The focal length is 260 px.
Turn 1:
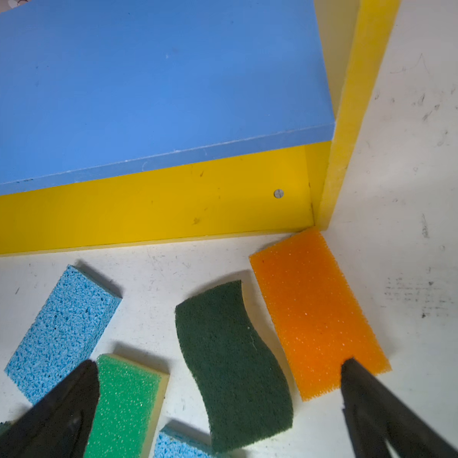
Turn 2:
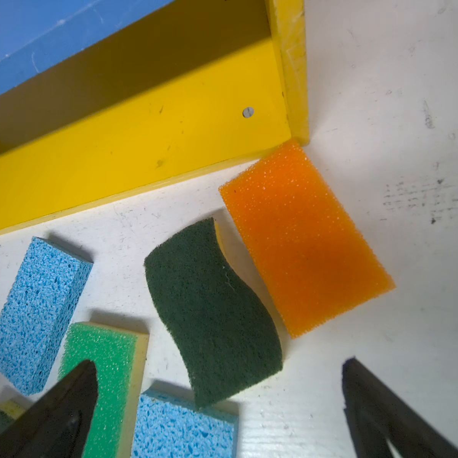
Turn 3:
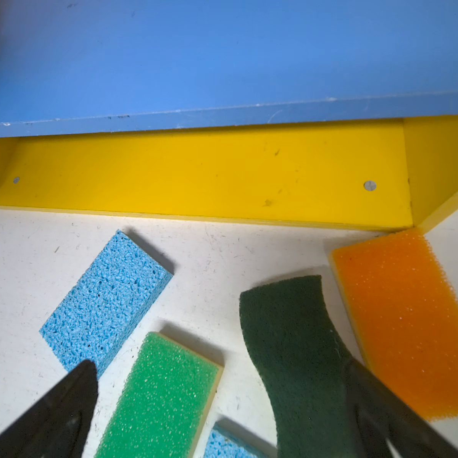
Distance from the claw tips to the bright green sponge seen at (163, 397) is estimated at 13.7 cm.
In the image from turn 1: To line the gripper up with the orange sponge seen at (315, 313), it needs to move 7.9 cm to the right.
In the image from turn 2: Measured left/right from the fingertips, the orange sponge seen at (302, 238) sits 5.7 cm to the right.
